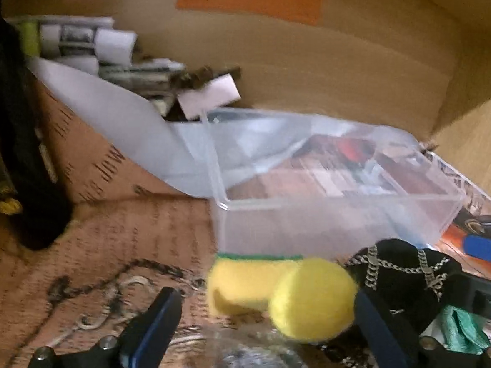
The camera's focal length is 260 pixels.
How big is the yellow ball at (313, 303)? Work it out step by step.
Actual size ≈ 4.5 cm
Endpoints: (279, 330), (349, 275)
Size in the image = √((349 − 279)² + (330 − 275)²) = 89 px
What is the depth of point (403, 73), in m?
0.358
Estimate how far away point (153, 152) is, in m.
0.237
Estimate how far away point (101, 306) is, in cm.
14.4
